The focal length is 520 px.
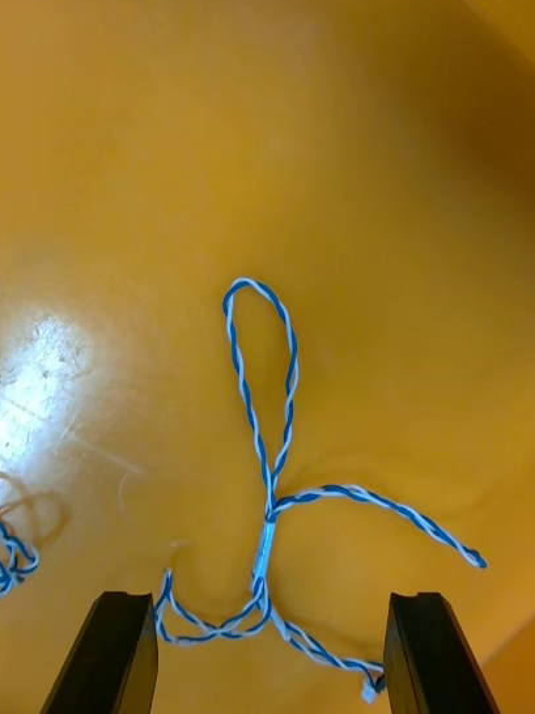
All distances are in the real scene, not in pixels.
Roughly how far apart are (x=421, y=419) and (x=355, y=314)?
3.9cm

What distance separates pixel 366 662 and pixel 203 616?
0.207ft

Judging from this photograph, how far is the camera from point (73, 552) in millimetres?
164

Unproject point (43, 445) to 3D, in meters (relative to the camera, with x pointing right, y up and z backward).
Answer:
(-0.066, -0.026, -0.152)

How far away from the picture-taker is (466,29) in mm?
121

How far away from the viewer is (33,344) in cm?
14.2

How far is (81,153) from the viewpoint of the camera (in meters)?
0.127

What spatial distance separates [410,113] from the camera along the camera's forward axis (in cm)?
12.6

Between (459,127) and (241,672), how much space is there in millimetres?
190

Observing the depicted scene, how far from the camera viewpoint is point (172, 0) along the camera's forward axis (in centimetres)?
11.7

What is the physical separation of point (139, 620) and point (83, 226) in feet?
0.306

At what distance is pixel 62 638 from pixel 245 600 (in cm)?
6.5

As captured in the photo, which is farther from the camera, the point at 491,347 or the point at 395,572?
the point at 395,572

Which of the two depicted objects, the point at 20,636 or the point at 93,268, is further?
the point at 20,636

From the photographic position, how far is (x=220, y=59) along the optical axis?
0.121m

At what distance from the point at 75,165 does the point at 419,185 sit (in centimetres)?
8.7

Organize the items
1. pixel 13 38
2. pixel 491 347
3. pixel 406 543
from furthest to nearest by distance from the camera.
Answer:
pixel 406 543 → pixel 491 347 → pixel 13 38

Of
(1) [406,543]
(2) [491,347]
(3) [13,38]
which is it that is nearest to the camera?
(3) [13,38]

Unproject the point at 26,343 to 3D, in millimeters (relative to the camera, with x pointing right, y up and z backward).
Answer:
(-66, 4, -142)

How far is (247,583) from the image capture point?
0.561ft

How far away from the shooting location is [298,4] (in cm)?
11.8

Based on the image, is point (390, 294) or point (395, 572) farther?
point (395, 572)

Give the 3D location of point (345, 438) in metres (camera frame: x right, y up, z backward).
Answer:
(0.024, -0.024, -0.154)
